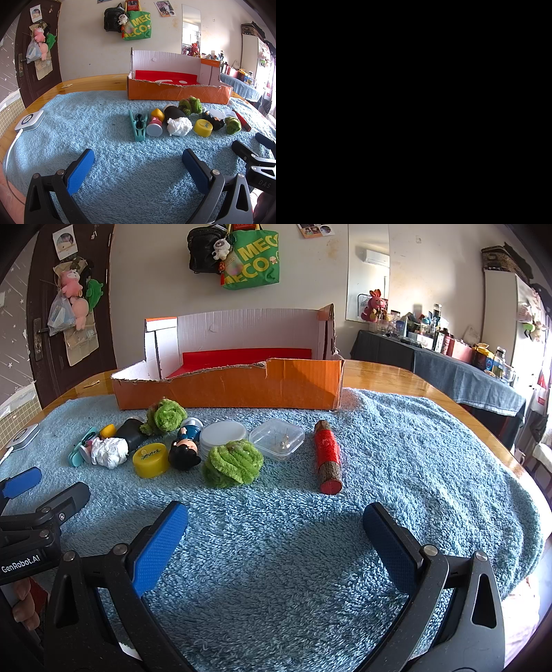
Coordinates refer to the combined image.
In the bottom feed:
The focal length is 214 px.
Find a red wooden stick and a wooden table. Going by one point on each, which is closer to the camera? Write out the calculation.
Red wooden stick: at (327, 457), depth ≈ 13.8 cm
Wooden table: at (397, 375), depth ≈ 39.4 cm
Compare the depths: 13.8 < 39.4
Answer: red wooden stick
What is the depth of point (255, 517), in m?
0.115
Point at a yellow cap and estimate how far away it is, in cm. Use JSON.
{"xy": [151, 459], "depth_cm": 13.7}
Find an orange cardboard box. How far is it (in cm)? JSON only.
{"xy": [234, 389], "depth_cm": 21.6}
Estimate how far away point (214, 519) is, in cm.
11.3
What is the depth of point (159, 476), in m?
0.142
